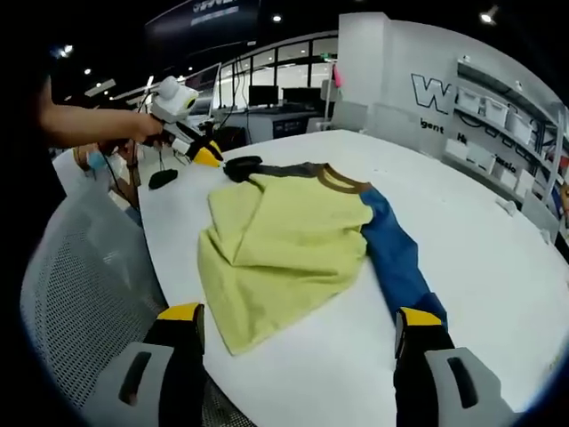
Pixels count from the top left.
Q1. What depth would a depth sensor at the camera report for pixel (251, 127)? Tell me briefly.
A1. The depth is 89.2 inches.

Q2. Would pixel (273, 245) be farther from the viewpoint than pixel (332, 213)? Write 1 for yes and 0 for no.
A2. 0

Q3. I need to know which is nearer the camera, pixel (421, 204) or pixel (340, 362). Tell me briefly.
A3. pixel (340, 362)

Q4. How much extra depth does pixel (410, 104) have over pixel (284, 229)? Tell me briefly.
A4. Around 59.9 inches deeper.

Q5. If I drew a straight line from pixel (340, 362) to pixel (251, 127), how long would it be? Tell me briefly.
A5. Somewhere around 103.7 inches.

